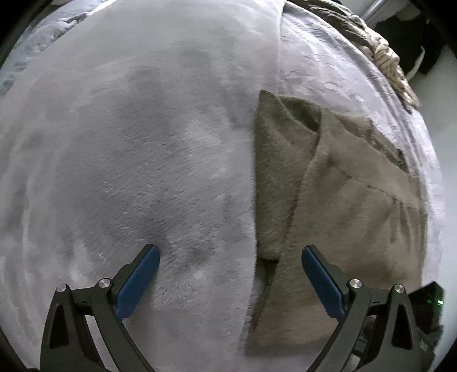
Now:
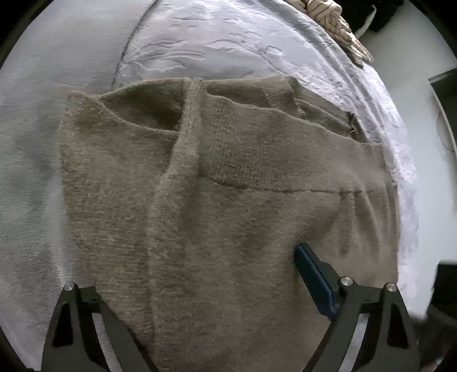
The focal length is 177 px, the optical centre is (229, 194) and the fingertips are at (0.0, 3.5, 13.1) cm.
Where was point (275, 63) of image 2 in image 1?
[359, 107]
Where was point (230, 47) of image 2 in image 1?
[336, 89]
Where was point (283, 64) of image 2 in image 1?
[364, 108]
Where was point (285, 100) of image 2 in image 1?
[367, 133]
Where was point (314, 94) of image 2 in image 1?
[380, 133]
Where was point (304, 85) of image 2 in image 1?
[375, 125]
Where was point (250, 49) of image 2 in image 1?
[346, 93]
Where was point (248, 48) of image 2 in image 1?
[345, 92]
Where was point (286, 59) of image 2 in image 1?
[365, 105]
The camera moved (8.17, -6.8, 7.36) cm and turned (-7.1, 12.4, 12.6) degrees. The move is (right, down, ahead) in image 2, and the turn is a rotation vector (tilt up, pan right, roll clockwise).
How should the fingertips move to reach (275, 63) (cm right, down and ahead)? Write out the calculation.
Same point in image 1: (359, 107)
Lens distortion: too large to triangulate
Estimated depth ≈ 15.4 cm
Right of the camera ≈ 5.2 cm
Down from the camera ≈ -14.7 cm
Offset = (right, down, depth) - fingertips = (5.2, -14.7, 15.4) - (0.0, 3.5, 13.1) = (5.2, -18.2, 2.3) cm
Would the fingertips close on that exact spot? no
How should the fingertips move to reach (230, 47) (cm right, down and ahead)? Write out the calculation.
Same point in image 1: (336, 89)
Lens distortion: too large to triangulate
Estimated depth ≈ 13.8 cm
Right of the camera ≈ 0.1 cm
Down from the camera ≈ -15.3 cm
Offset = (right, down, depth) - fingertips = (0.1, -15.3, 13.8) - (0.0, 3.5, 13.1) = (0.1, -18.8, 0.7) cm
Would the fingertips close on that exact spot? no
